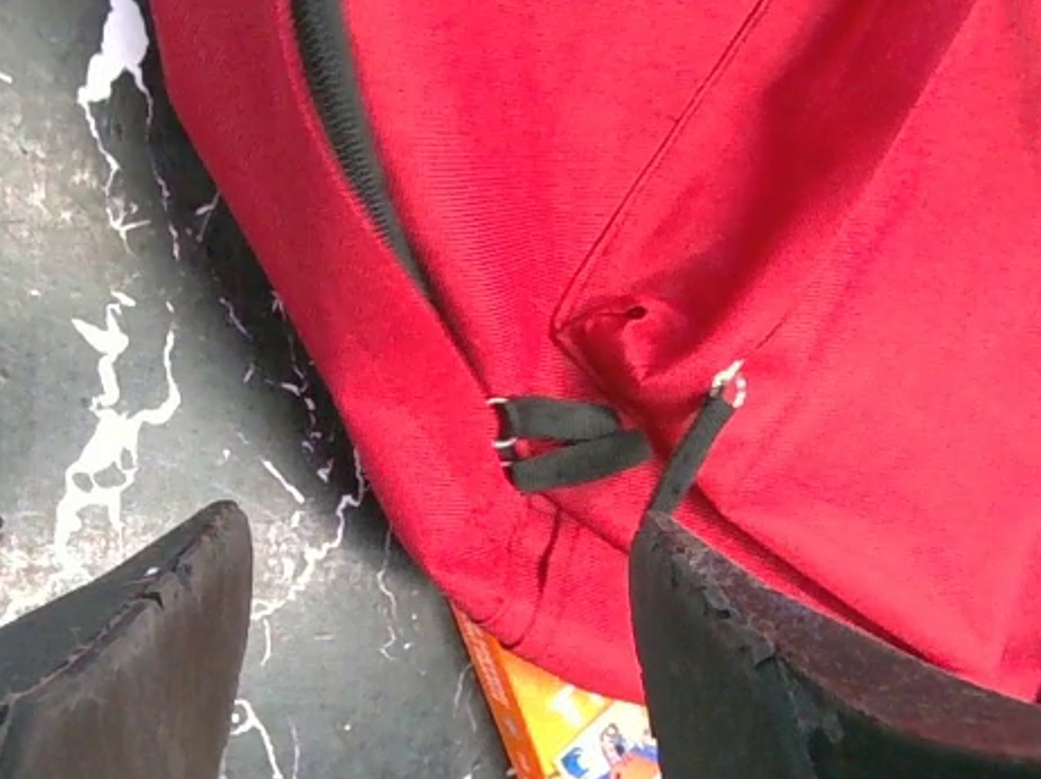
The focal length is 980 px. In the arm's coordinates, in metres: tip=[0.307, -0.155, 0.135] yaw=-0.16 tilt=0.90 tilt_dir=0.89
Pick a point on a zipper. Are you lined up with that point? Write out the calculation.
Zipper: pixel (318, 25)
Going straight down, the gripper lands at: (186, 428)
Offset right in the picture ≈ 0.009 m
Offset up in the picture ≈ 0.089 m
Picture right, in the arm's axes = (cos(yaw), sin(yaw)) = (cos(-0.16), sin(-0.16)) = (0.987, -0.159)
Picture up, in the arm's axes = (-sin(yaw), cos(yaw)) = (0.159, 0.987)
Move = offset right × picture right + offset up × picture up = 0.009 × (0.987, -0.159) + 0.089 × (0.159, 0.987) = (0.023, 0.086) m
Target = tip + move = (0.307, -0.155) + (0.023, 0.086) = (0.330, -0.069) m
Length of the move = √(0.023² + 0.086²) = 0.089 m
Lined up (within 0.02 m)? 0.089 ≥ 0.02, so no
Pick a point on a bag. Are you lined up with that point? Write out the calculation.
Bag: pixel (830, 122)
Going straight down, the gripper lands at: (186, 428)
Offset right in the picture ≈ 0.180 m
Offset up in the picture ≈ 0.086 m
Picture right, in the arm's axes = (cos(yaw), sin(yaw)) = (cos(-0.16), sin(-0.16)) = (0.987, -0.159)
Picture up, in the arm's axes = (-sin(yaw), cos(yaw)) = (0.159, 0.987)
Move = offset right × picture right + offset up × picture up = 0.180 × (0.987, -0.159) + 0.086 × (0.159, 0.987) = (0.191, 0.056) m
Target = tip + move = (0.307, -0.155) + (0.191, 0.056) = (0.498, -0.099) m
Length of the move = √(0.191² + 0.056²) = 0.199 m
Lined up (within 0.02 m)? 0.199 ≥ 0.02, so no
